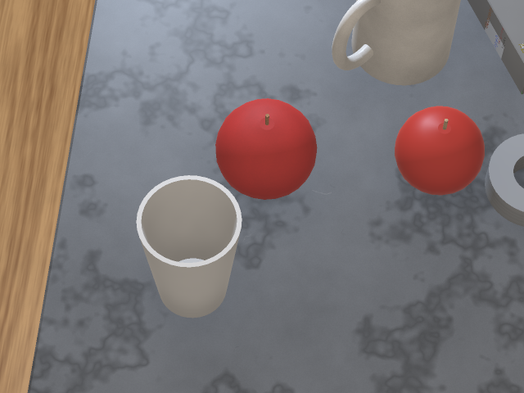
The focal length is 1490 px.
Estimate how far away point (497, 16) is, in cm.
108.5
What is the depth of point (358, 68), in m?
1.098
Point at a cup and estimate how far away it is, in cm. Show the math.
Location: (190, 236)
Endpoints: (138, 234), (233, 256)
Size in the image = √((233 − 138)² + (256 − 234)²) = 98 px
True size ≈ 6.1 cm
Depth = focal length × true size ÷ size in the image = 1490 × 6.1 ÷ 98 = 92.7 cm
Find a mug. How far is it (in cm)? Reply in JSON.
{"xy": [397, 38], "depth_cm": 104.3}
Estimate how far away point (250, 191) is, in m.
1.008
